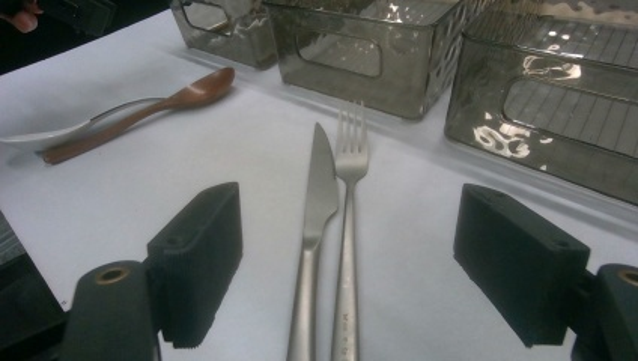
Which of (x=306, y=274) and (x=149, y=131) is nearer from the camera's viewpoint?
(x=306, y=274)

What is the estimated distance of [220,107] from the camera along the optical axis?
1.027 feet

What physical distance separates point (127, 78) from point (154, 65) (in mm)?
36

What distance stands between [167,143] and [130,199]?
0.206 ft

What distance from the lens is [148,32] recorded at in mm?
471

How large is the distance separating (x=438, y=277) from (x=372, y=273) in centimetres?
3.5

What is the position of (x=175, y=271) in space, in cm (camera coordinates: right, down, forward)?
(-2.8, 1.8, 6.5)

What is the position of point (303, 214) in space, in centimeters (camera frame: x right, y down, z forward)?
(-1.0, 2.2, 21.3)

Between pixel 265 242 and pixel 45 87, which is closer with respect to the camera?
pixel 265 242

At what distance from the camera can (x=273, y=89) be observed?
324mm

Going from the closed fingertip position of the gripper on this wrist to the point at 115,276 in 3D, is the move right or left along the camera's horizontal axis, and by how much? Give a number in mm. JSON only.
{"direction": "left", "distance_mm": 49}

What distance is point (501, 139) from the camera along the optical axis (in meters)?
0.212

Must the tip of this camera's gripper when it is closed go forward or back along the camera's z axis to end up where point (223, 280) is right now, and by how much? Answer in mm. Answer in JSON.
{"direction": "back", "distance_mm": 27}

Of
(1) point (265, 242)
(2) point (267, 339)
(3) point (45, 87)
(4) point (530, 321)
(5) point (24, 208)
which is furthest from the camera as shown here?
(3) point (45, 87)

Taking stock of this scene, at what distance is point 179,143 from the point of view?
0.920ft

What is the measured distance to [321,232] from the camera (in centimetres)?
19.7

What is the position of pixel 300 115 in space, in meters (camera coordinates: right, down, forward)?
(-0.016, -0.058, 0.289)

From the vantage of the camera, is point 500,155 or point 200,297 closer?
point 200,297

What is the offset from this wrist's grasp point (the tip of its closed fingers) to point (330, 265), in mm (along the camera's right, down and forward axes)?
(-2, 41, 72)

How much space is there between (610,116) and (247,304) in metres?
0.277

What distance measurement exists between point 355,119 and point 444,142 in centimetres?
7.3

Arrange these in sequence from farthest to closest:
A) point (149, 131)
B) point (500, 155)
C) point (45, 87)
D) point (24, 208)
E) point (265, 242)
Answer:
point (45, 87), point (149, 131), point (24, 208), point (500, 155), point (265, 242)

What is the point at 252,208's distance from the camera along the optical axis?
221 millimetres

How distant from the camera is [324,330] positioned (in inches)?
6.34

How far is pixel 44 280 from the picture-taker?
0.199 metres

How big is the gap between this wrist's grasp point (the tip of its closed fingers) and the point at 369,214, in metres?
0.098

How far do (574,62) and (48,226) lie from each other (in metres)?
0.337
